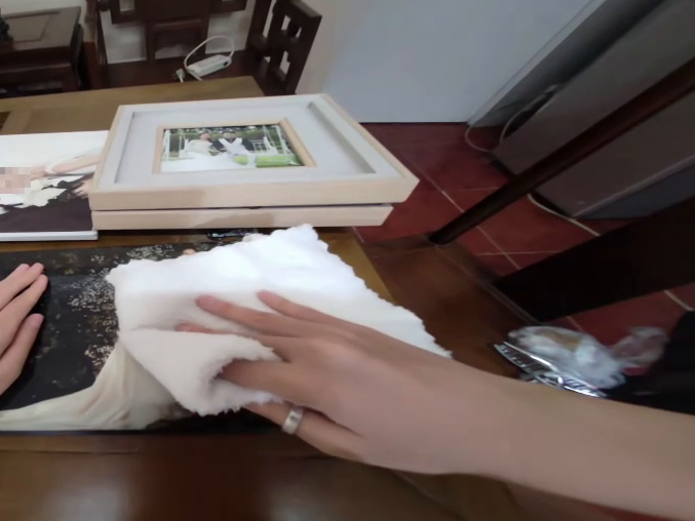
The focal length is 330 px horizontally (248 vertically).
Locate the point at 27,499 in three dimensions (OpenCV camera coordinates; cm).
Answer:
(-16.6, 20.2, 13.1)

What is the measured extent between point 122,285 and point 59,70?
3.166 ft

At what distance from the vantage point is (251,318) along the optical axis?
0.22m

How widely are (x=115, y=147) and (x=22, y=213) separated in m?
0.14

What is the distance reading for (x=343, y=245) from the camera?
0.38m

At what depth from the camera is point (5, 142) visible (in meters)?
0.30

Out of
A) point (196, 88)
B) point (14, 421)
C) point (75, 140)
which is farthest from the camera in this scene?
point (196, 88)

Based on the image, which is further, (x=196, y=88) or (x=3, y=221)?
(x=196, y=88)

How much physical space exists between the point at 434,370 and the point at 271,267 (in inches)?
4.59

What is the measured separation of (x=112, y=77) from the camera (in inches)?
36.63

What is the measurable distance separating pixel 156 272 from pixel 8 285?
121mm

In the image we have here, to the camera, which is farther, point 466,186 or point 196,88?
point 466,186

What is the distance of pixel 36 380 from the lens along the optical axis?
0.15 meters

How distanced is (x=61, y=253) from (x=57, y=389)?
15.7 cm

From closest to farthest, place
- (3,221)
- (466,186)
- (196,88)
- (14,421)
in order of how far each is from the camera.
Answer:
(14,421) → (3,221) → (196,88) → (466,186)

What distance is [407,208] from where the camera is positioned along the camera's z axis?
5.877ft

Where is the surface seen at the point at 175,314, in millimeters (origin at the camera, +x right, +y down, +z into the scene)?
(-98, 49, 212)

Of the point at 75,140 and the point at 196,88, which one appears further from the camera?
the point at 196,88

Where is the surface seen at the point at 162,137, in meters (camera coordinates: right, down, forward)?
(-0.179, -0.194, 0.356)

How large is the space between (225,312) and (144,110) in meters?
0.38

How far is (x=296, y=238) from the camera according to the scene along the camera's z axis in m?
0.27

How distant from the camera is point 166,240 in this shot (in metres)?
0.30

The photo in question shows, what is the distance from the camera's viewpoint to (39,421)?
0.464 ft
